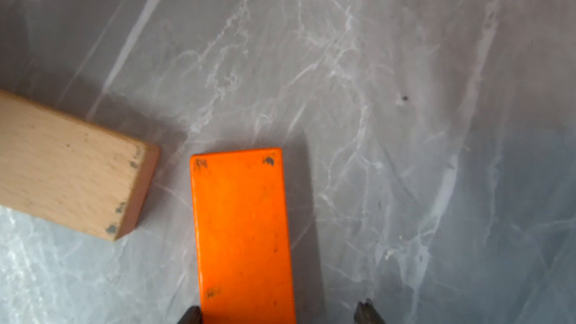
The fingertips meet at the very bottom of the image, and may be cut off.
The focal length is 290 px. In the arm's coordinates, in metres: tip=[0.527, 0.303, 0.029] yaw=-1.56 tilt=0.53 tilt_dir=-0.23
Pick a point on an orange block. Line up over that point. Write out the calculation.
Orange block: at (244, 239)
Spot straight below the gripper: (283, 321)
Offset right in the picture ≈ -0.014 m
Offset up in the picture ≈ 0.025 m
Picture right, in the arm's axes = (cos(yaw), sin(yaw)) = (cos(-1.56), sin(-1.56)) = (0.011, -1.000)
Picture up, in the arm's axes = (-sin(yaw), cos(yaw)) = (1.000, 0.011)
Move = offset right · picture right + offset up · picture up = -0.014 · (0.011, -1.000) + 0.025 · (1.000, 0.011) = (0.025, 0.014) m
Target = tip + move = (0.527, 0.303) + (0.025, 0.014) = (0.552, 0.317) m
Distance to move = √(0.025² + 0.014²) = 0.029 m
Already lined up (within 0.02 m)? 0.029 ≥ 0.02, so no
